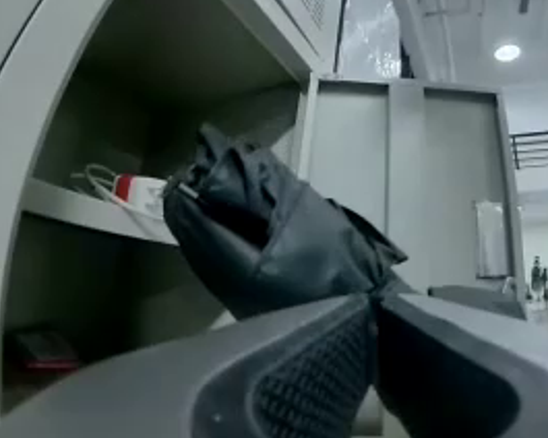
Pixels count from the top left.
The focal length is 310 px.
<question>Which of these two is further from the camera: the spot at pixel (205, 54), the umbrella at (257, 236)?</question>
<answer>spot at pixel (205, 54)</answer>
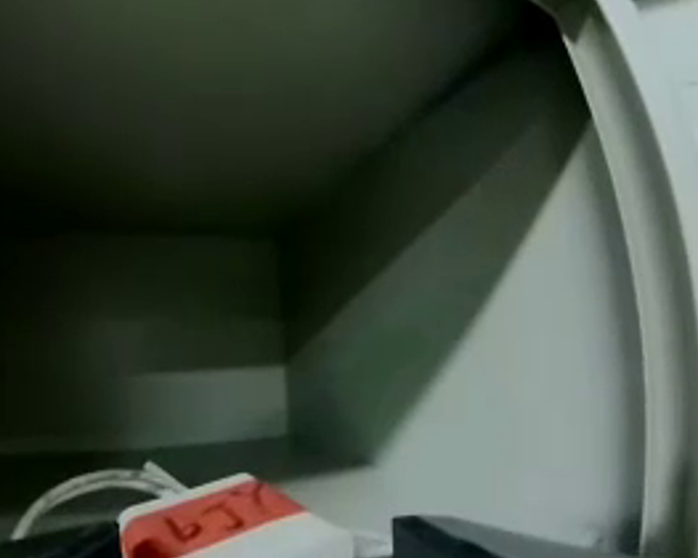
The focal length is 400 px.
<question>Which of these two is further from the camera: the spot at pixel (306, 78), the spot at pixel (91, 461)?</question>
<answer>spot at pixel (91, 461)</answer>
